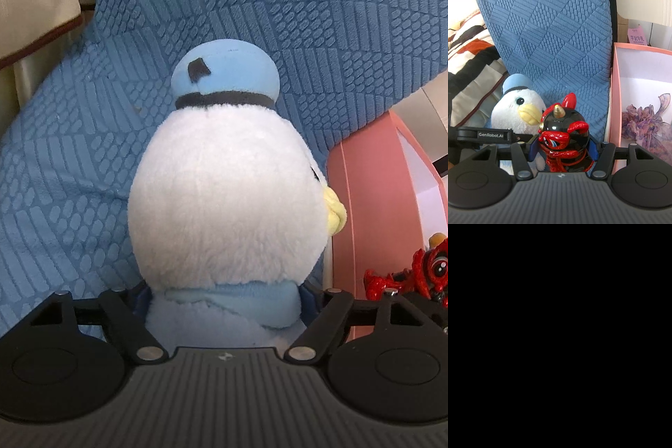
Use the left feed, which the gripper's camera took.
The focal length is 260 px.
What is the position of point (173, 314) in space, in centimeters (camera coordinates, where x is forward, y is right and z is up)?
(9.9, -2.1, -3.6)

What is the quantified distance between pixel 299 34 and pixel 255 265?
238 millimetres

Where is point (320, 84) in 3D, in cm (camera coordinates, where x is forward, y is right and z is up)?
(25.3, 11.2, 16.2)

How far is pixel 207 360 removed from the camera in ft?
0.187

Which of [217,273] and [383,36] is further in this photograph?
[383,36]

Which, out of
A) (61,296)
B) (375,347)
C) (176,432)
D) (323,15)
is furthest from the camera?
(323,15)

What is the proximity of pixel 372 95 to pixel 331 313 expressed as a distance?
289 millimetres

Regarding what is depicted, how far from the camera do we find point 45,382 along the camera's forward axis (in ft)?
0.131

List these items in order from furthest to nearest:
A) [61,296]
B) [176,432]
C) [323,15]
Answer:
[323,15]
[61,296]
[176,432]

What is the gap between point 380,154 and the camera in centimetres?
26.0

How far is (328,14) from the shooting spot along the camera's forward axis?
168 millimetres

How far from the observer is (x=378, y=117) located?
27.2 cm

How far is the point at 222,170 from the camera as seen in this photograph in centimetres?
9.9

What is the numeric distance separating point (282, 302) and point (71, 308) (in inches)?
3.43

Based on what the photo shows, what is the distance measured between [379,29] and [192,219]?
0.268 meters

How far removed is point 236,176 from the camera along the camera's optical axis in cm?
9.9

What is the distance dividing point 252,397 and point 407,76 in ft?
1.104

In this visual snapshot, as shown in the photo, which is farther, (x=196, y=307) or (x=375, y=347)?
(x=196, y=307)

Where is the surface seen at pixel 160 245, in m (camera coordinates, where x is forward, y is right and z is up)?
(0.097, -0.025, -0.009)

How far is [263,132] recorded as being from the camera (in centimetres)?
10.8

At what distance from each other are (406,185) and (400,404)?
259mm

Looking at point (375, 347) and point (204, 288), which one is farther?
point (204, 288)

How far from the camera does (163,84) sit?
242mm
